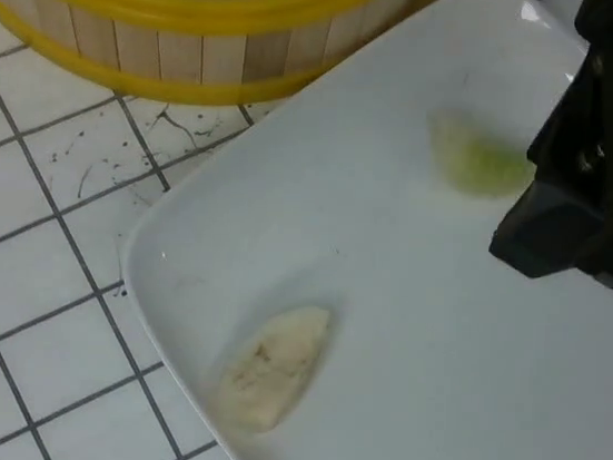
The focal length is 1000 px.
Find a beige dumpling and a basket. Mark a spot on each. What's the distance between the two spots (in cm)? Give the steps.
Beige dumpling: at (268, 373), depth ≈ 39.3 cm
Basket: at (224, 39), depth ≈ 39.9 cm
Gap across the image ≈ 13.4 cm
Depth gap = 39.9 - 39.3 = 0.6 cm
Distance = √(gap across the image² + depth gap²) = √(13.4² + 0.6²) = 13.4 cm
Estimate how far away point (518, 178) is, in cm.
44.7
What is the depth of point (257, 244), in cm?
42.8
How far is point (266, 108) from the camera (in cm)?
45.4
